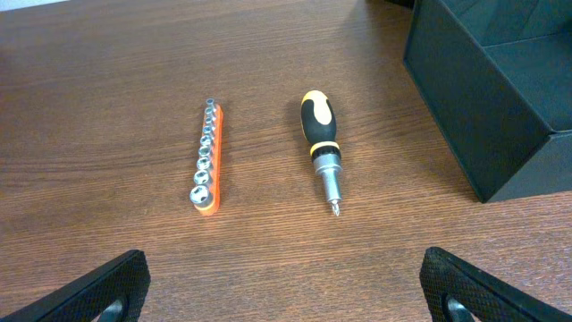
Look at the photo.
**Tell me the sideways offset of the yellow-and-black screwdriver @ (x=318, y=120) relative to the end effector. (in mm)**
28 mm right

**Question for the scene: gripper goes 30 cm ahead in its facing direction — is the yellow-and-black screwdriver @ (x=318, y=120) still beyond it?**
no

